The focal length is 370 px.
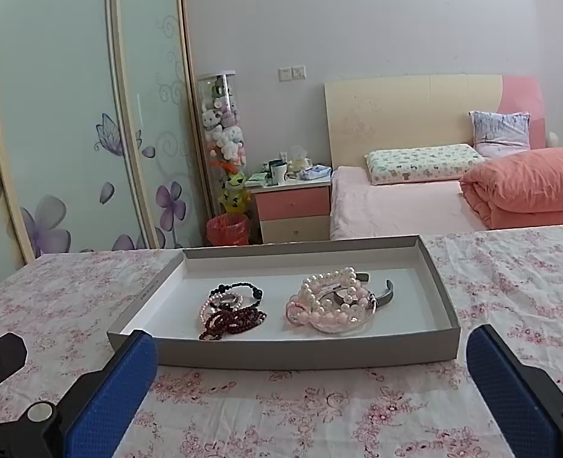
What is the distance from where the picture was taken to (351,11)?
80.67 inches

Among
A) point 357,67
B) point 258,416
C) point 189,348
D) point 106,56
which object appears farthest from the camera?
point 357,67

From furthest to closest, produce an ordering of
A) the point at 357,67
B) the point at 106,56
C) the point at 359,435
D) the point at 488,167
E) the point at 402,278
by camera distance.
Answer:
the point at 357,67 > the point at 106,56 > the point at 488,167 > the point at 402,278 > the point at 359,435

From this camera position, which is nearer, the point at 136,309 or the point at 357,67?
the point at 136,309

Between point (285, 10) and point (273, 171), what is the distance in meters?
1.064

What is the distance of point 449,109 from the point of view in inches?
82.19

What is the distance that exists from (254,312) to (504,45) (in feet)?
8.254

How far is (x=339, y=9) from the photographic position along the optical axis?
2.058 metres

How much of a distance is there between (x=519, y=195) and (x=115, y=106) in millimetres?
1711

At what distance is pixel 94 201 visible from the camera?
140.7 centimetres

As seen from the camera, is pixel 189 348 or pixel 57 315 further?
pixel 57 315

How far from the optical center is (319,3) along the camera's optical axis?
81.22 inches

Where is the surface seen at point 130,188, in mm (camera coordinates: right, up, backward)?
(-724, 191, -1678)

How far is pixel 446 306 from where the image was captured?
313 millimetres

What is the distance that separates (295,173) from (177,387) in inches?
80.12

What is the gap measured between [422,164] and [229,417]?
6.067 feet

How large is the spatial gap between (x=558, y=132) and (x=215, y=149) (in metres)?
2.383

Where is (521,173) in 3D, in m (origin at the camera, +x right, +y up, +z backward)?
(0.835, 0.194, -1.104)

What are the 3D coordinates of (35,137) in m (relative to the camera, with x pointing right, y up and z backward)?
(-0.863, 0.310, -1.067)

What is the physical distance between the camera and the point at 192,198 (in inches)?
91.93

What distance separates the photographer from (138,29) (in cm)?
167.1

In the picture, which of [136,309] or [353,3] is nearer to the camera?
[136,309]

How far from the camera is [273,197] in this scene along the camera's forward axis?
216.6cm
